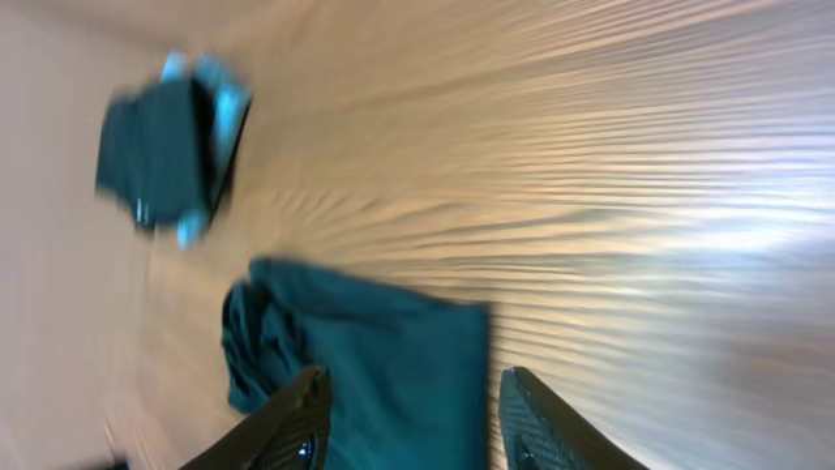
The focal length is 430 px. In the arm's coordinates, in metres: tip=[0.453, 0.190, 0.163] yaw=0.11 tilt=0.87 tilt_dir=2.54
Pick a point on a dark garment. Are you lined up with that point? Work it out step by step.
Dark garment: at (398, 341)
Where the gripper would land, going straight down: (631, 323)
Gap right in the picture: about -0.154 m
Gap up in the picture: about -0.024 m
Picture right, in the arm's axes = (cos(yaw), sin(yaw)) = (cos(0.11), sin(0.11)) = (0.994, 0.110)
Picture up, in the arm's axes = (-sin(yaw), cos(yaw)) = (-0.110, 0.994)
Move = gap right * picture right + gap up * picture up = -0.154 * (0.994, 0.110) + (-0.024) * (-0.110, 0.994) = (-0.150, -0.041) m
New position = tip + move = (0.453, 0.190) + (-0.150, -0.041) = (0.303, 0.149) m
Length of the move = sqrt((-0.150)^2 + (-0.041)^2) = 0.156 m
Lined up (within 0.02 m)? 0.156 >= 0.02, so no
